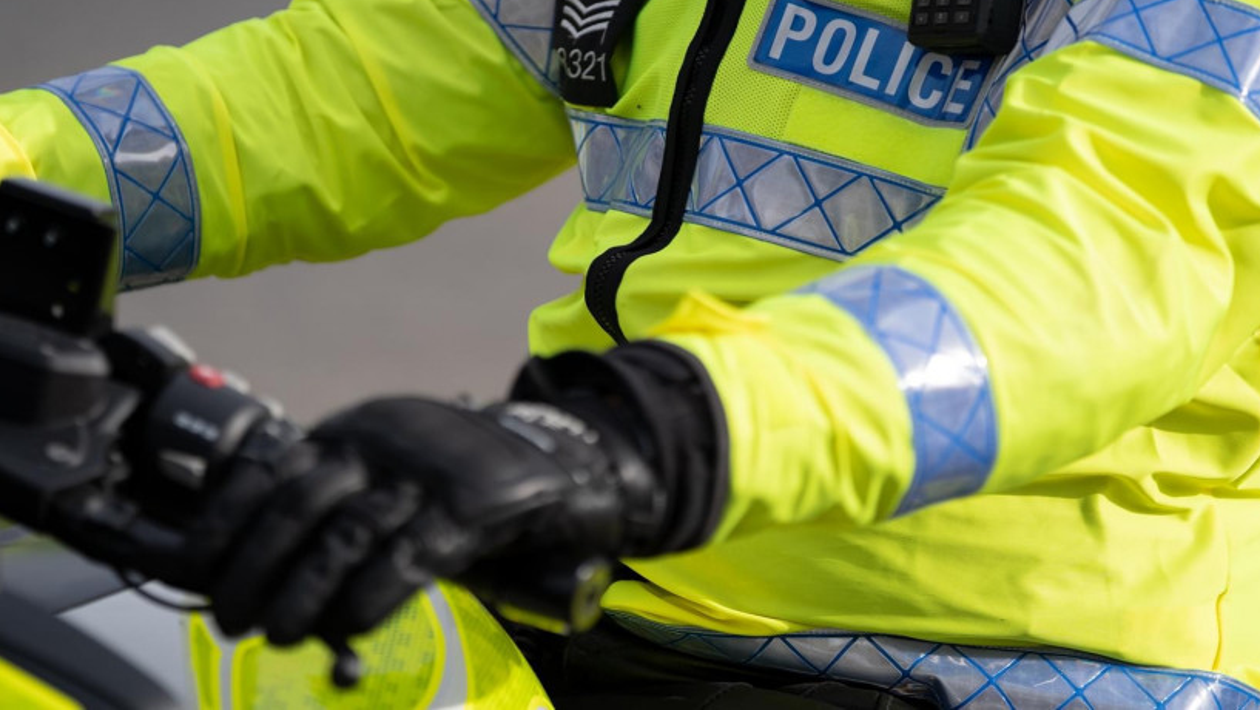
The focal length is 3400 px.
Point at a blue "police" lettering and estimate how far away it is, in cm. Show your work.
Location: (865, 59)
Endpoints: (764, 25), (980, 96)
Size in the image = sqrt((980 - 764)^2 + (96 - 25)^2) = 227 px
Real size ≈ 12.1 cm
Distance = focal length * real size / size in the image = 3400 * 12.1 / 227 = 181.2 cm
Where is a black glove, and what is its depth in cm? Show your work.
Location: (477, 491)
Endpoints: (208, 593), (717, 417)
Size in the image = sqrt((717 - 208)^2 + (593 - 417)^2) = 539 px
Real size ≈ 21.9 cm
Distance = focal length * real size / size in the image = 3400 * 21.9 / 539 = 138.1 cm
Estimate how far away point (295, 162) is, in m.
2.060
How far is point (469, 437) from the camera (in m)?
1.383
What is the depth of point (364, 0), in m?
2.128
